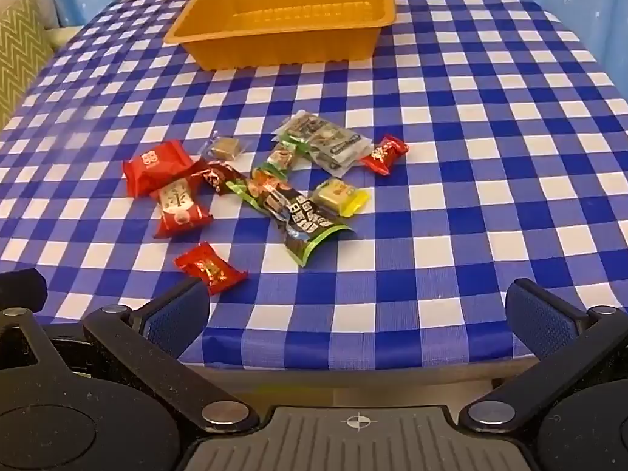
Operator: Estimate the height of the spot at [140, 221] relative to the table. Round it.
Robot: about 0 inches
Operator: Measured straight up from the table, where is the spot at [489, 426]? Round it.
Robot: about 8 inches
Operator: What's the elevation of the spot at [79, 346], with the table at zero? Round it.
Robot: about 8 inches
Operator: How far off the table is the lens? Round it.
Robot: about 11 inches
